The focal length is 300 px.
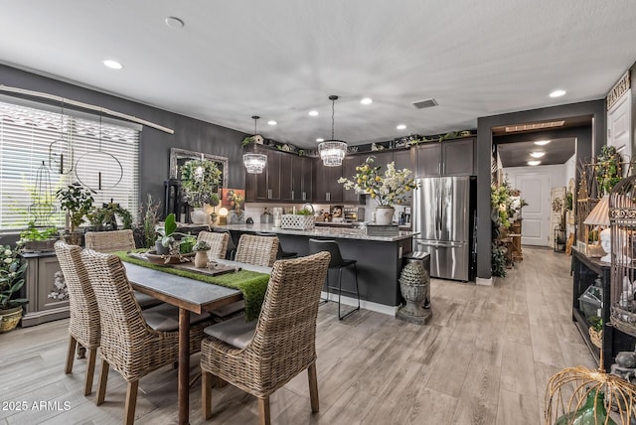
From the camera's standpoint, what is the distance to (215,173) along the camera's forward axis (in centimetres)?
482

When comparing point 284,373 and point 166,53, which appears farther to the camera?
point 166,53

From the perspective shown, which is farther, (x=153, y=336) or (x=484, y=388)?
(x=484, y=388)

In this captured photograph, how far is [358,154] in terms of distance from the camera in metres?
6.89

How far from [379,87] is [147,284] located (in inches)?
126

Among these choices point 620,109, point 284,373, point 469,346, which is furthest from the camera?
point 620,109

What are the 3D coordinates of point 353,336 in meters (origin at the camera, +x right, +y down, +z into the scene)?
(0.35, 1.22, 2.96)

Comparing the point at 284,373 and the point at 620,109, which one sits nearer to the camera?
the point at 284,373

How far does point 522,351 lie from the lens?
2.65 m

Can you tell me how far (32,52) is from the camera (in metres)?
2.88

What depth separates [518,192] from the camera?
7.75 meters

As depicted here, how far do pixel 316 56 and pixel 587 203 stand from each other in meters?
3.35

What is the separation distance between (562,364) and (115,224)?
15.8ft

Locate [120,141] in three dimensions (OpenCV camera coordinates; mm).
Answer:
(-2709, -976, 4125)

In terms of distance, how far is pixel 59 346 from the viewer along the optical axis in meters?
2.67

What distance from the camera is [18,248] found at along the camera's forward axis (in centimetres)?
317

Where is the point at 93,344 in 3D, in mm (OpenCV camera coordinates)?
(-1451, 852, 1944)

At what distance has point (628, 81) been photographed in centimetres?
309

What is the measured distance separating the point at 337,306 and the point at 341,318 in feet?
1.41

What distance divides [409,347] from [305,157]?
5.24 metres

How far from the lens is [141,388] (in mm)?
2055

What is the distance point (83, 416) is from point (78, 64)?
10.7 ft

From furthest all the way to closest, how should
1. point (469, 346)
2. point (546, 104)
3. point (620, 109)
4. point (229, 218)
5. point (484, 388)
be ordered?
1. point (229, 218)
2. point (546, 104)
3. point (620, 109)
4. point (469, 346)
5. point (484, 388)
